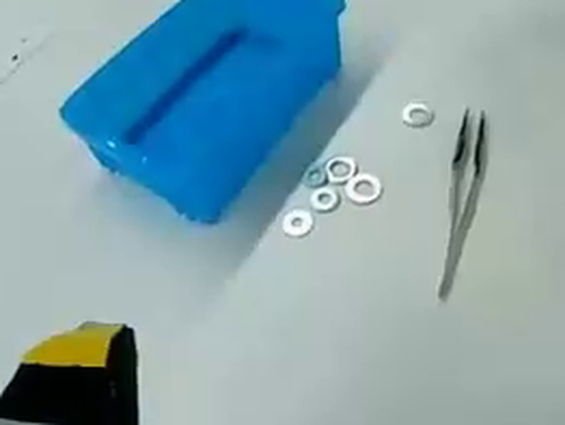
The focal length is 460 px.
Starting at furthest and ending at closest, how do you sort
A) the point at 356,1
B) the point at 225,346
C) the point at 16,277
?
the point at 356,1
the point at 16,277
the point at 225,346

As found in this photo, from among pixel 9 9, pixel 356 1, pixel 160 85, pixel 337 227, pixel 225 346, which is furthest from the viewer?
pixel 9 9

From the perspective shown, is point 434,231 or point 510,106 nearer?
point 434,231

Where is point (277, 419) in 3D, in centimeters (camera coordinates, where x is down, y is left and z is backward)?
(9.4, 0.6, -19.1)

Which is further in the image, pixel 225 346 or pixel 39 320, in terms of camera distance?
pixel 39 320

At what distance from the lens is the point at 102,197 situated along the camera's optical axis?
0.284 metres

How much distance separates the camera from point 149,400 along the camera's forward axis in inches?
8.14

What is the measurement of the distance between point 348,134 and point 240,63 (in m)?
0.110

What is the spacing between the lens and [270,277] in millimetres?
231

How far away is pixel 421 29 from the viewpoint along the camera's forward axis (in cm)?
31.5

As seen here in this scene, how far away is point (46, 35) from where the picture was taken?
0.432m

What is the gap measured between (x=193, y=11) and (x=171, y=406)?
26.5cm

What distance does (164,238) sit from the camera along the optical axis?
257mm

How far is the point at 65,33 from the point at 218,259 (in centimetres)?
34.1

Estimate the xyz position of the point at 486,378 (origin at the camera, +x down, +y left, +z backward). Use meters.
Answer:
(0.078, -0.085, -0.179)

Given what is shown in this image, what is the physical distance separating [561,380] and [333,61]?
0.240 metres

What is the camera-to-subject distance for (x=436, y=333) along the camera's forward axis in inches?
7.74

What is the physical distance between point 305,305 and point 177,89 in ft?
0.625

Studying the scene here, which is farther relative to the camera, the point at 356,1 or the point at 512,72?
the point at 356,1

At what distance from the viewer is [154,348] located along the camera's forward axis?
0.222 meters

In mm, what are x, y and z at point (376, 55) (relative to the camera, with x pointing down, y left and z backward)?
(-113, -66, -308)

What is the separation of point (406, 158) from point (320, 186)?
0.171 ft

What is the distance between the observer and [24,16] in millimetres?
482
